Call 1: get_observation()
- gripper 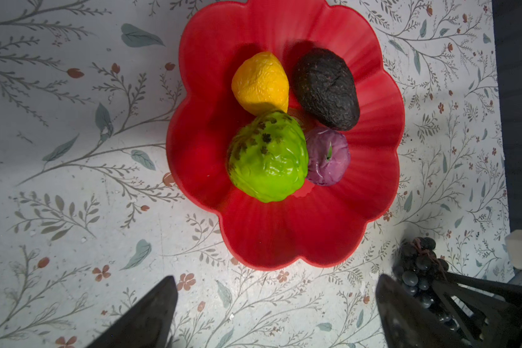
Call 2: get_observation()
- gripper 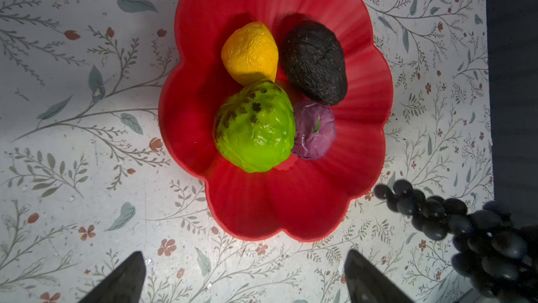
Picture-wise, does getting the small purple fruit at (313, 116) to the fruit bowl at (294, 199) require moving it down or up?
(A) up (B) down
(B)
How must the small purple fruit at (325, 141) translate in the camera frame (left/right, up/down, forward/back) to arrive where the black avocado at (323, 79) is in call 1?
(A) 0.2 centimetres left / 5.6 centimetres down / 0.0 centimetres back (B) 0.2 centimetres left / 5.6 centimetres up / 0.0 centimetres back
(B)
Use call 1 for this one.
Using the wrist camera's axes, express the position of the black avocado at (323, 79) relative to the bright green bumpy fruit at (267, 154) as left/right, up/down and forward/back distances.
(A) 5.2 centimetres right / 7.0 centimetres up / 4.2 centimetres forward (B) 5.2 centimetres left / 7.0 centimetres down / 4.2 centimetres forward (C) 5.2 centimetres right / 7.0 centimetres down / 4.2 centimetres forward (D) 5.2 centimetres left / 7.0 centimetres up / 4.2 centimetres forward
(A)
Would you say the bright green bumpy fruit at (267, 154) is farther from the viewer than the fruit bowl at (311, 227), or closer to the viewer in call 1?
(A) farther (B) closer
(B)
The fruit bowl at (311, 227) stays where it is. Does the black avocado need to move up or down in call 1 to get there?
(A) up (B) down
(B)
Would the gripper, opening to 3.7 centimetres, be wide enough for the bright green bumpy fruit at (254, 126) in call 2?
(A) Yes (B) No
(B)
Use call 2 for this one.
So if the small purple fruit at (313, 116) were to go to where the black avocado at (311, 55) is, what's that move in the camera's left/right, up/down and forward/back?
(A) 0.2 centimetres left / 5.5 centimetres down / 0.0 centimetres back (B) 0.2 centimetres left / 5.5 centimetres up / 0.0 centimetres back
(B)
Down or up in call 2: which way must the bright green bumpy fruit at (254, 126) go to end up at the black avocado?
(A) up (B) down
(A)
